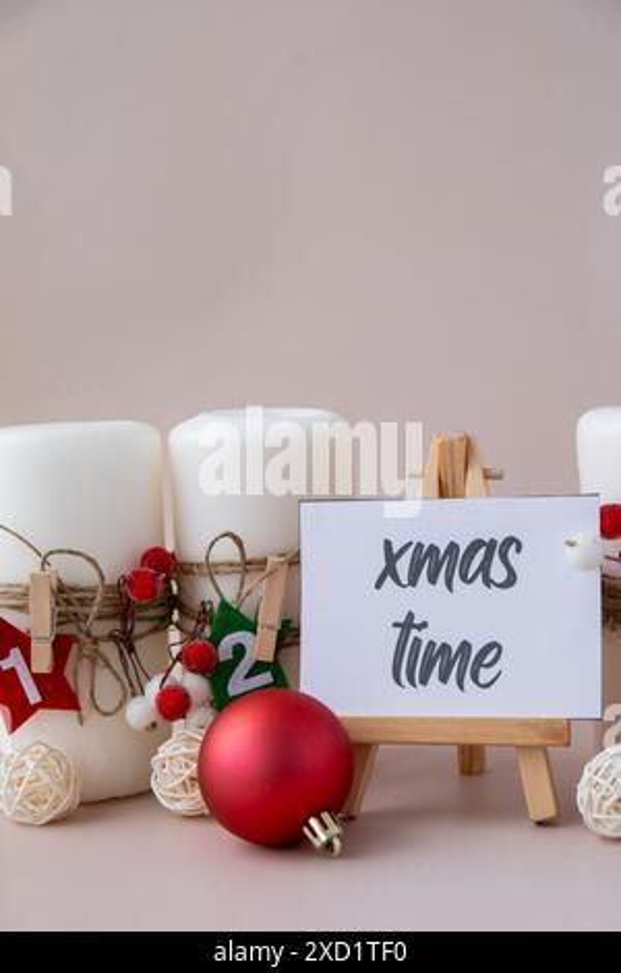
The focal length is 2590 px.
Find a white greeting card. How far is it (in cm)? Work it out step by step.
Location: (450, 607)
Edge pixels: (303, 599), (599, 617)
Span in the image = √((599 - 303)² + (617 - 599)²) = 297 px
Physical span ≈ 11.8 cm
Depth = focal length × physical span / span in the image = 2590 × 11.8 / 297 = 102.9 cm
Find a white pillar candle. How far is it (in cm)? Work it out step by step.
Location: (239, 495)
Edge pixels: (214, 597), (255, 413)
Span in the image = √((255 - 214)² + (597 - 413)²) = 189 px
Physical span ≈ 7.8 cm
Depth = focal length × physical span / span in the image = 2590 × 7.8 / 189 = 106.9 cm
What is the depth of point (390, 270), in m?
1.32
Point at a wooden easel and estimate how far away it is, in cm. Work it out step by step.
Location: (464, 731)
Edge pixels: (448, 437), (468, 773)
Span in the image = √((468 - 448)² + (773 - 437)²) = 337 px
Physical span ≈ 13.2 cm
Depth = focal length × physical span / span in the image = 2590 × 13.2 / 337 = 101.4 cm
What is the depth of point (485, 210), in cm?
131.0
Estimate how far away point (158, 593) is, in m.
1.06
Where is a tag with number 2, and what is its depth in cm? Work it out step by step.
Location: (241, 657)
Edge pixels: (224, 599), (247, 692)
Span in the image = √((247 - 224)² + (692 - 599)²) = 96 px
Physical span ≈ 3.9 cm
Depth = focal length × physical span / span in the image = 2590 × 3.9 / 96 = 105.2 cm
